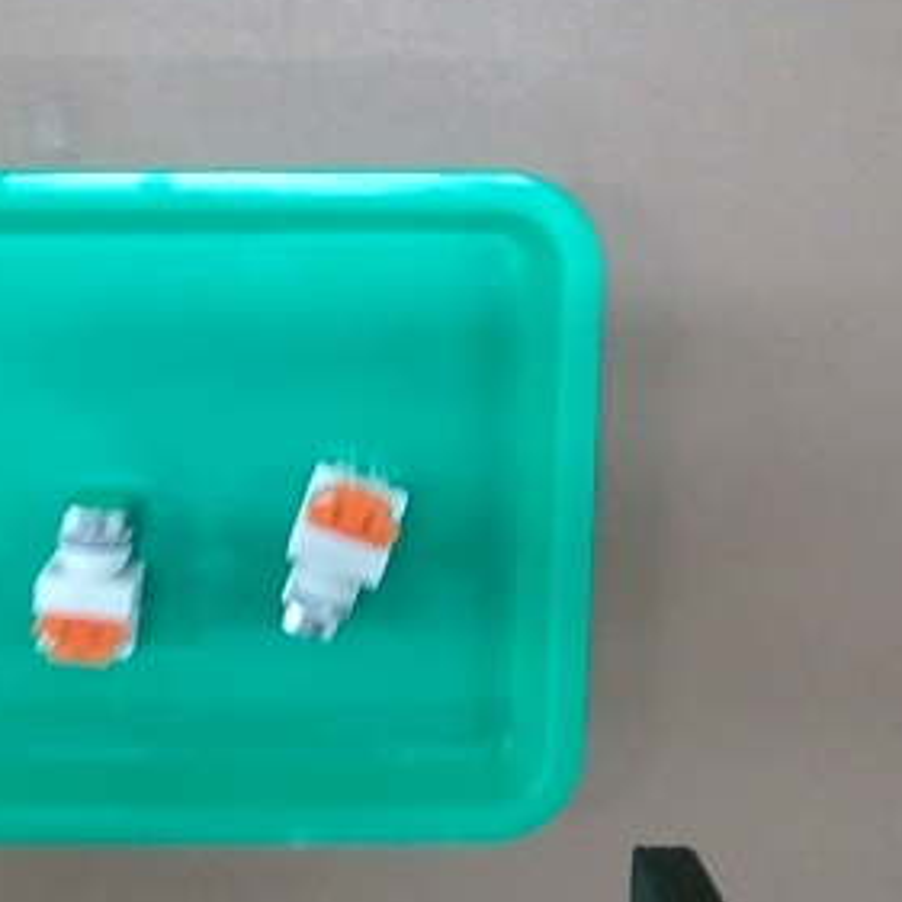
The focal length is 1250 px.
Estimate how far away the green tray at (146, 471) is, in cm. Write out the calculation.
Physical size: about 25.9 cm
Opposite edges: (146, 174), (146, 839)
Size in pixels = 839 - 174 = 665 px
Distance from the camera = focal length * physical size / size in pixels = 1250 * 25.9 / 665 = 48.7 cm
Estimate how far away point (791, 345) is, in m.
0.481
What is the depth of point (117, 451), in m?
0.490
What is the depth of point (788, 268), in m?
0.475
